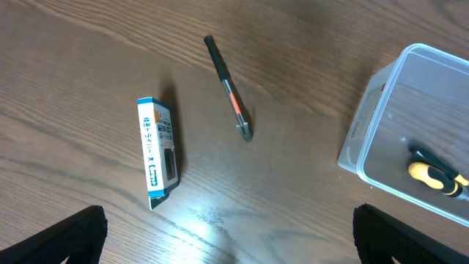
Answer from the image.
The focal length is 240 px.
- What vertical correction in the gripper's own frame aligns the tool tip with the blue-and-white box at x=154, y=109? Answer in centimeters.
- Down by 4.1 centimeters
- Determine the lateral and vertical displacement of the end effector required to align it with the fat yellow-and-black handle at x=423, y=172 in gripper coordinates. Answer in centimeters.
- Right by 28.1 centimeters, down by 13.7 centimeters
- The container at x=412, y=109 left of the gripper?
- No
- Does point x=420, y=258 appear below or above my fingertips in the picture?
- Below
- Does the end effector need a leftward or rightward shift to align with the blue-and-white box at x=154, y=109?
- Left
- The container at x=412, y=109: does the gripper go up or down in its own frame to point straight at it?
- Down
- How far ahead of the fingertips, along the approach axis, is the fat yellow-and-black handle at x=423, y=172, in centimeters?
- 22.0 centimeters
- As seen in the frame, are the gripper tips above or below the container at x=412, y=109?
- Below
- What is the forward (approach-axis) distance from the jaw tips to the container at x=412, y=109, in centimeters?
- 29.4 centimeters
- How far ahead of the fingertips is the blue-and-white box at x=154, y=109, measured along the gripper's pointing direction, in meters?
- 0.229 meters
